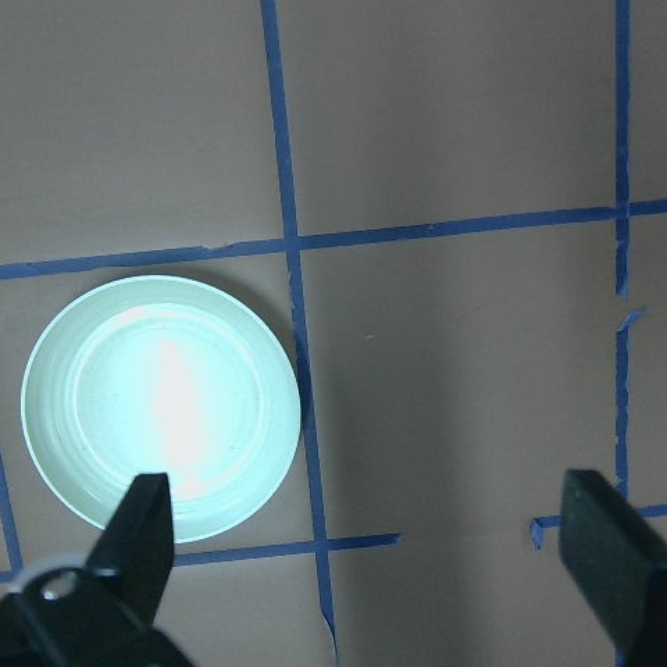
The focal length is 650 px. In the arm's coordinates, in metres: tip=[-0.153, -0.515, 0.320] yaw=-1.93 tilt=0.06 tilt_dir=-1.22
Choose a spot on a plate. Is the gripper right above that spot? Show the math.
Plate: pixel (154, 375)
Spot straight below the gripper: (324, 311)
Offset right in the picture ≈ -0.125 m
Offset up in the picture ≈ -0.044 m
Picture right, in the arm's axes = (cos(yaw), sin(yaw)) = (cos(-1.93), sin(-1.93)) = (-0.352, -0.936)
Picture up, in the arm's axes = (-sin(yaw), cos(yaw)) = (0.936, -0.352)
Move = offset right × picture right + offset up × picture up = -0.125 × (-0.352, -0.936) + (-0.044) × (0.936, -0.352) = (0.003, 0.132) m
Target = tip + move = (-0.153, -0.515) + (0.003, 0.132) = (-0.150, -0.383) m
Length of the move = √(0.003² + 0.132²) = 0.132 m
Lined up (within 0.02 m)? 0.132 ≥ 0.02, so no
